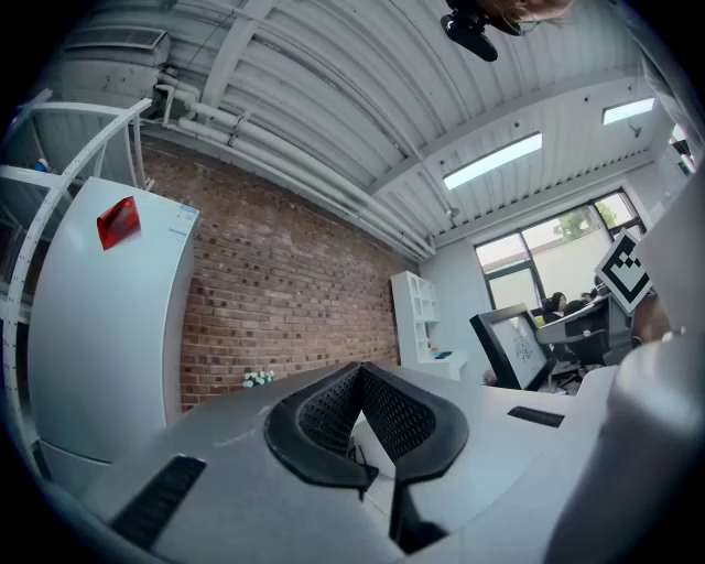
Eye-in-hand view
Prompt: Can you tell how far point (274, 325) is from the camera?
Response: I'd estimate 1.09 m.

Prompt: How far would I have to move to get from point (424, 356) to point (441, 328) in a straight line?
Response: 0.94 m

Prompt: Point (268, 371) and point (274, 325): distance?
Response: Best guess: 0.32 m.

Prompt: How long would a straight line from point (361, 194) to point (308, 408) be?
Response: It's about 1.79 m.

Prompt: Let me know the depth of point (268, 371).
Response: About 0.96 m from the camera.

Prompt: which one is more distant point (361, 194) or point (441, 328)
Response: Point (441, 328) is further away.

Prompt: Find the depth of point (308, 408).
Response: Close to 0.06 m.

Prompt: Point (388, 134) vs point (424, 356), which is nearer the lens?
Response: The closer one is point (388, 134).

